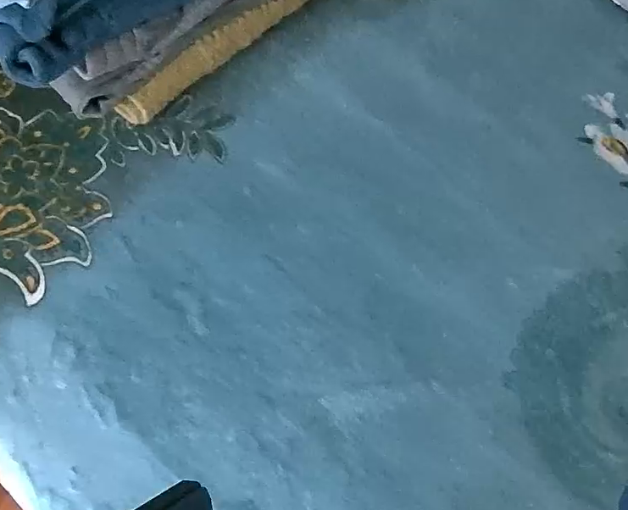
what is distance between the spot at (219,114) and the spot at (495,73)
a) 228 mm b) 377 mm c) 622 mm d) 1027 mm
a) 228 mm
what is distance between the spot at (358,433) and the spot at (171,174)
a) 96 mm b) 63 mm c) 223 mm d) 146 mm
c) 223 mm
what is distance between the spot at (402,295) and the spot at (174,155)
a) 589 mm b) 338 mm c) 112 mm d) 195 mm
d) 195 mm
